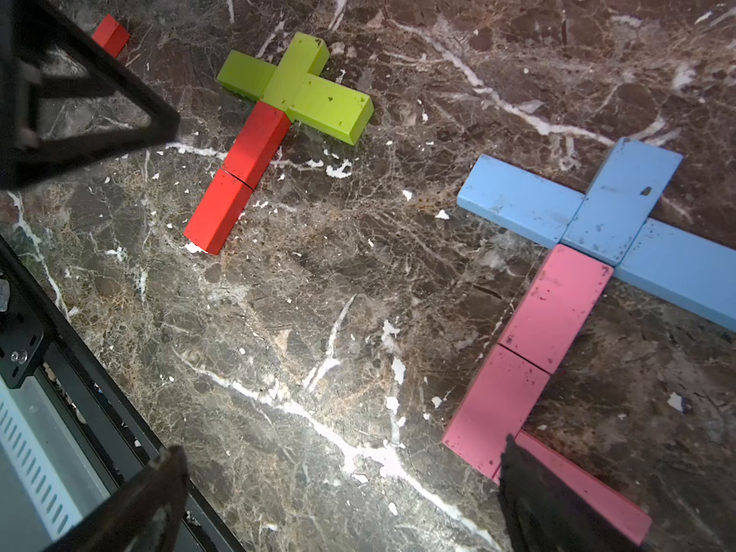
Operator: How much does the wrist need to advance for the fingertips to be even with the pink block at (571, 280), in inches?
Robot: 3.4 inches.
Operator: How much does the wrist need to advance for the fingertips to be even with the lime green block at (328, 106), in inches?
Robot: 7.9 inches.
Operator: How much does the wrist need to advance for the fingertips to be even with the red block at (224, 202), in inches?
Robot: 7.4 inches.
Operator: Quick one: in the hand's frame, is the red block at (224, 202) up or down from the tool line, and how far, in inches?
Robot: Up 1.2 inches.
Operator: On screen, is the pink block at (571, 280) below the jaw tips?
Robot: No.
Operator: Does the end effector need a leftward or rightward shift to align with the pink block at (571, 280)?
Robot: Right.
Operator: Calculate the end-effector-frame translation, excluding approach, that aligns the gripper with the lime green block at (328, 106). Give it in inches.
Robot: Left 0.4 inches and up 3.7 inches.
